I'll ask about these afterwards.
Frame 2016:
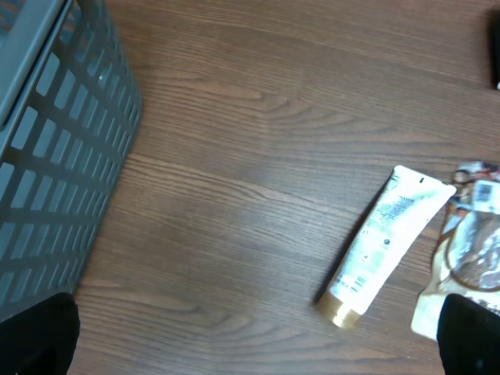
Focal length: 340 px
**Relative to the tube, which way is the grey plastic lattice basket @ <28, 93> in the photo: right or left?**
left

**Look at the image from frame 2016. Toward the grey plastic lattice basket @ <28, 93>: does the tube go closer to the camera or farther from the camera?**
closer

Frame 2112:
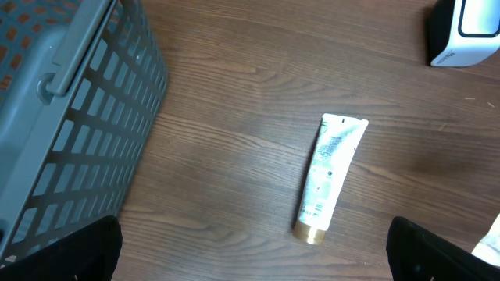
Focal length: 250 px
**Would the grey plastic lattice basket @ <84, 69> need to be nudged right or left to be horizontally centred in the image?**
right

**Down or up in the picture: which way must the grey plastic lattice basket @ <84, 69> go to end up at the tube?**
down

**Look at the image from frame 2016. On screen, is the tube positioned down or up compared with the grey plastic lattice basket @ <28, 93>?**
down

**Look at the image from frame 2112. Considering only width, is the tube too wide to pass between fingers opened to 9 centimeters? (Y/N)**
N

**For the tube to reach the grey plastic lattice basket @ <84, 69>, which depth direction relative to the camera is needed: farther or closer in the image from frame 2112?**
closer

